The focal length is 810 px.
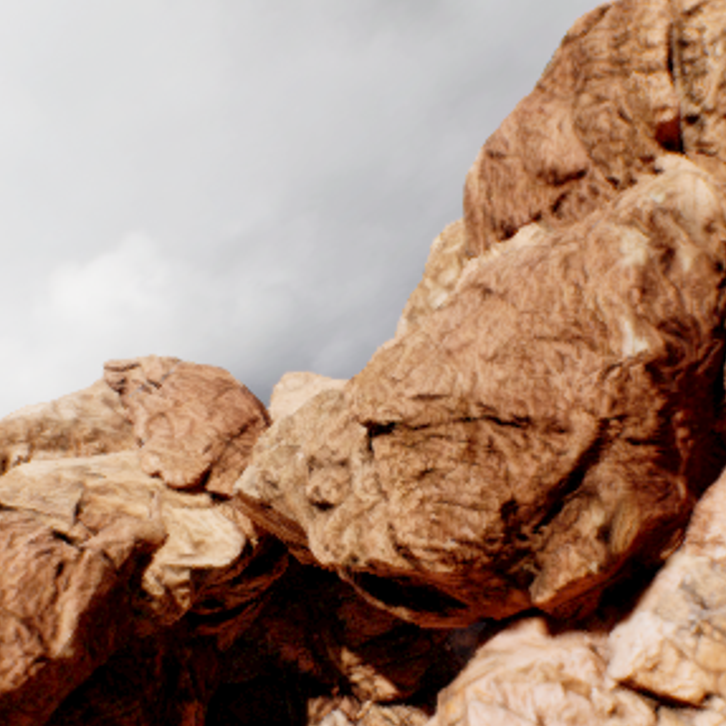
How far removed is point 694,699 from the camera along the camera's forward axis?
110 ft

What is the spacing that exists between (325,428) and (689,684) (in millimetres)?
21576

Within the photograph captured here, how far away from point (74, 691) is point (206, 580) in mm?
11891

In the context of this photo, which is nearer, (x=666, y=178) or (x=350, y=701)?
(x=666, y=178)

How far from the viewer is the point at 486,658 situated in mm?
36787

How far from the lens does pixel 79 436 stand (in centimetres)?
6641

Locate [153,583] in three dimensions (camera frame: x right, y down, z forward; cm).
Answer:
(-1456, 1538, 5419)

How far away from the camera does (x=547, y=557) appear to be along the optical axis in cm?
3631

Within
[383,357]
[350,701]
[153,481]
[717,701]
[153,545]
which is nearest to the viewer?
[717,701]

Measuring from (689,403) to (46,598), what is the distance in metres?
38.0

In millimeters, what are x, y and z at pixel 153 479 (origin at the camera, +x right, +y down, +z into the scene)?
(-16241, 9197, 61080)

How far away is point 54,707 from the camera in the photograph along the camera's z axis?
50989 mm

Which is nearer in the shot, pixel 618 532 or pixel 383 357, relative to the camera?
pixel 618 532

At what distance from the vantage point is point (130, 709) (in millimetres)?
55751

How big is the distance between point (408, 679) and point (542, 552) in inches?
1526

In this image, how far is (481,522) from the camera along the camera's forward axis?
117 feet

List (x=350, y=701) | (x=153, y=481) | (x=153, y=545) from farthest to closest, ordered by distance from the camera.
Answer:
1. (x=350, y=701)
2. (x=153, y=481)
3. (x=153, y=545)

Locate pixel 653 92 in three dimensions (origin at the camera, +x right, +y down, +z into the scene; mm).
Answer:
(14350, -13187, 42133)

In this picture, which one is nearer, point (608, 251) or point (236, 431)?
point (608, 251)

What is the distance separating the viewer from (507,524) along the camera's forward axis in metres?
35.9

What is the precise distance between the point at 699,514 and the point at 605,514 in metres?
6.57

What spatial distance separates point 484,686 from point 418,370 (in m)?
14.4

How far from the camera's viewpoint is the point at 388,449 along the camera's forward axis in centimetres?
3786
